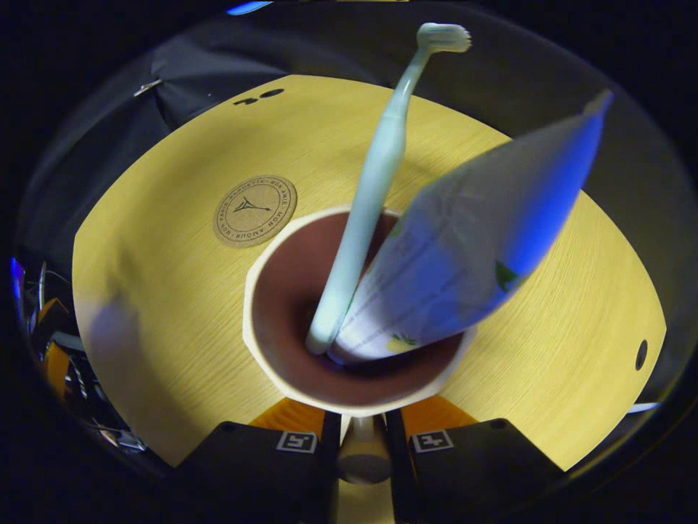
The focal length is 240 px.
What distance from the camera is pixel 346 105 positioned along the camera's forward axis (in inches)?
11.85

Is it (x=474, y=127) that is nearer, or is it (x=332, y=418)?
(x=332, y=418)

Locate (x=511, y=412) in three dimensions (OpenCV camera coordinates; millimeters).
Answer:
(128, 136, 113)

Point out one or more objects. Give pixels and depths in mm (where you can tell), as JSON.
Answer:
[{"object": "table", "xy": [533, 320], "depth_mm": 145}, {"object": "toothbrush", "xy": [369, 196]}, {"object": "cup", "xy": [271, 342]}, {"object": "coaster", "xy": [254, 210], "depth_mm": 214}]

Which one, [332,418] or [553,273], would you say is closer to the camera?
[332,418]

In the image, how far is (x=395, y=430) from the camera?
0.215ft

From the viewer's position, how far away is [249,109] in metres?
0.346

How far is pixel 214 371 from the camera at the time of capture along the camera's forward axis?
0.490ft

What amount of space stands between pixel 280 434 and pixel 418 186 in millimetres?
234

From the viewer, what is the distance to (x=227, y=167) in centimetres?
25.6

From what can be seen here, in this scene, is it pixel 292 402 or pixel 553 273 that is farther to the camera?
pixel 553 273

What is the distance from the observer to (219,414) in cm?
13.2

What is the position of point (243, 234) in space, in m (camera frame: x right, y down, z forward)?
(-0.099, -0.029, 0.203)

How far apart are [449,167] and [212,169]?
0.302 meters

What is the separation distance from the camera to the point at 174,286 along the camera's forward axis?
7.37 inches

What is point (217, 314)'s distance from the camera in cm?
17.1

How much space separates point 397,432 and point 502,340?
5.04 inches

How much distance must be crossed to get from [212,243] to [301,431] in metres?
0.203
